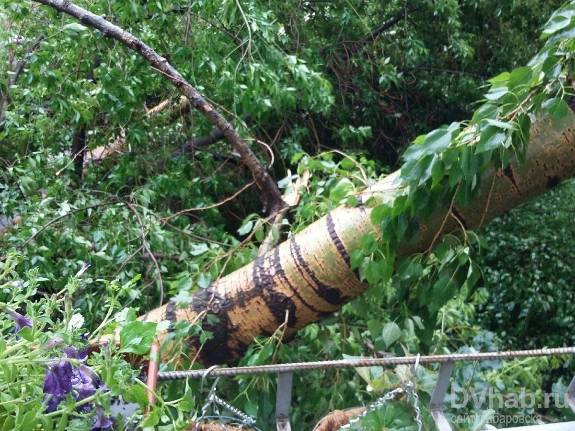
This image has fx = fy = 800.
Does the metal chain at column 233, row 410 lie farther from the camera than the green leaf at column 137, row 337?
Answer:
Yes
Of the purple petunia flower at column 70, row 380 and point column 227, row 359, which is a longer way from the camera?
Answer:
Point column 227, row 359
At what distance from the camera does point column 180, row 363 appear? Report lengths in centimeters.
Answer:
168.7 cm
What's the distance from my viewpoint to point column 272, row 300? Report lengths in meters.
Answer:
1.683 m
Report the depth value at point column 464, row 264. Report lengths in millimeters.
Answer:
1522 mm
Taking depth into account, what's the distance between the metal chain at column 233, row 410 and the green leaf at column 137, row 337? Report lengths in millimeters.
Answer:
328 mm
